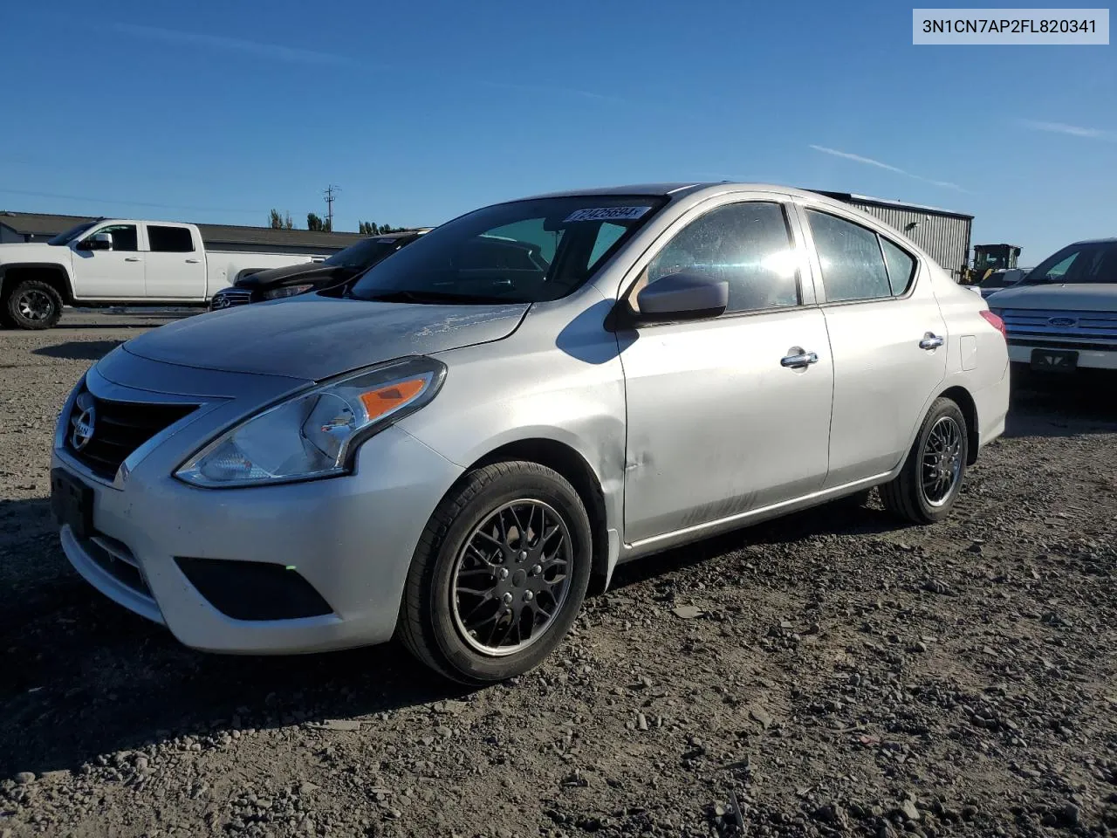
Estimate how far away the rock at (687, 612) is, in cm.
367.4
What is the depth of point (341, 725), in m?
2.732
